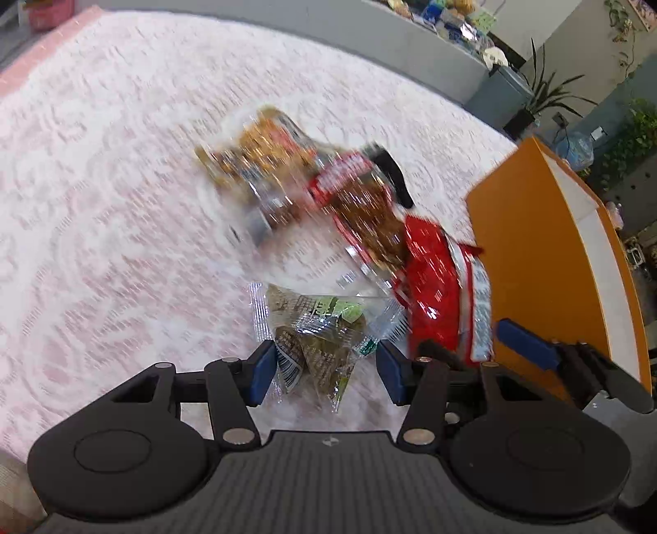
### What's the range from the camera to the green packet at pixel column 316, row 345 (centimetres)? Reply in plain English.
That's 15.0 centimetres.

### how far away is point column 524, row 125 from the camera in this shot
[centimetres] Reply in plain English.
The depth is 155.9 centimetres.

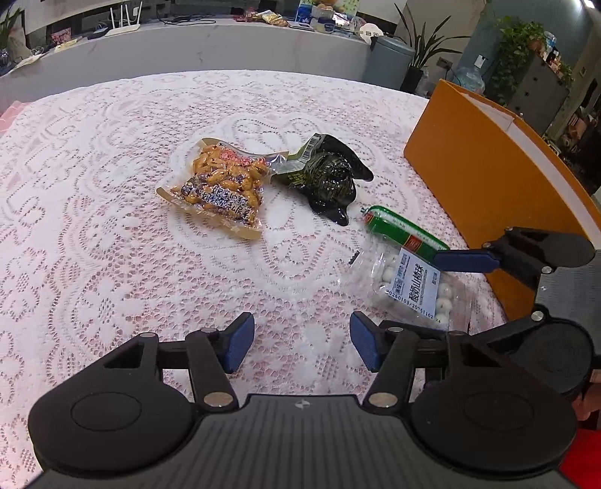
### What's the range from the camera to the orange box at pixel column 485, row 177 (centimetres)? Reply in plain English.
That's 22.8 centimetres.

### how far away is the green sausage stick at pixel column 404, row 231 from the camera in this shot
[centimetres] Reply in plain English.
The depth is 21.7 centimetres.

